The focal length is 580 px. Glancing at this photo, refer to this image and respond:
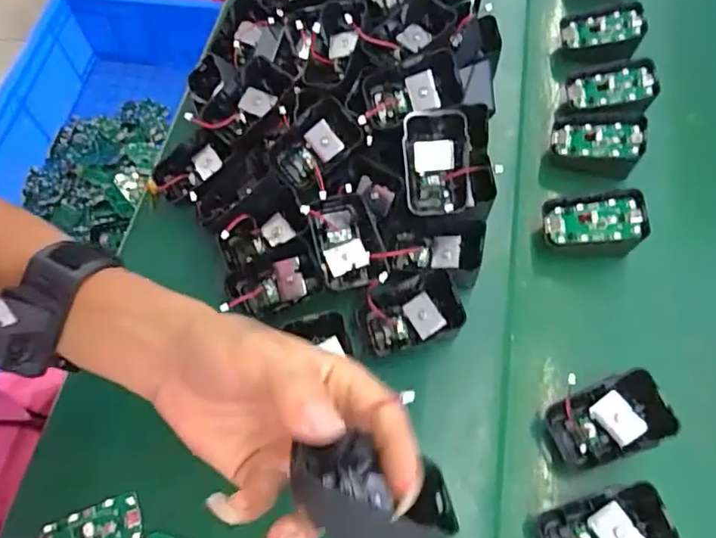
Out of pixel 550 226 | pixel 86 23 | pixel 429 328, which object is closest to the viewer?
pixel 429 328

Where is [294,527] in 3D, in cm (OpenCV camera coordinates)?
(-2.4, 9.8, 22.5)

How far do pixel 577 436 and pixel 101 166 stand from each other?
82.3 centimetres

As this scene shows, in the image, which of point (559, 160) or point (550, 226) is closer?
point (550, 226)

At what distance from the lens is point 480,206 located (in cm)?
40.7

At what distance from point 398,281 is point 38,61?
2.742 feet

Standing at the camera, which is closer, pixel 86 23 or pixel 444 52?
pixel 444 52

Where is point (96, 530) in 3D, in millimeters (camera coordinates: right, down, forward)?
(-159, 158, 361)

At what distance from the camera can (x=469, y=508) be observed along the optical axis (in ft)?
1.149

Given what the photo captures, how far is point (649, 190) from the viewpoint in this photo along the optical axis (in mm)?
656

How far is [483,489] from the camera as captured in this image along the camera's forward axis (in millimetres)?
358

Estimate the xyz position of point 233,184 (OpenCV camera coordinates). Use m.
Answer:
(-0.098, -0.067, 0.453)

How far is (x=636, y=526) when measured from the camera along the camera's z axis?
330 mm

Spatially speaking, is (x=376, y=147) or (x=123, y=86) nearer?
(x=376, y=147)

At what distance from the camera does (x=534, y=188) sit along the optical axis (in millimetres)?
472

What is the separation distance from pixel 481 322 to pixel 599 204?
0.407 ft

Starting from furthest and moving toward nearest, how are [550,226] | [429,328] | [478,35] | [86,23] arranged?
1. [86,23]
2. [478,35]
3. [550,226]
4. [429,328]

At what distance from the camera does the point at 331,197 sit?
16.22 inches

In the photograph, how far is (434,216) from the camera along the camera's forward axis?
0.406m

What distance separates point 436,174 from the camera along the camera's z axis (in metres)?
0.414

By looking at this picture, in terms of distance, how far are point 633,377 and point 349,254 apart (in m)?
0.196

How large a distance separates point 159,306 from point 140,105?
2.688 feet

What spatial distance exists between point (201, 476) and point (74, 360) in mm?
219
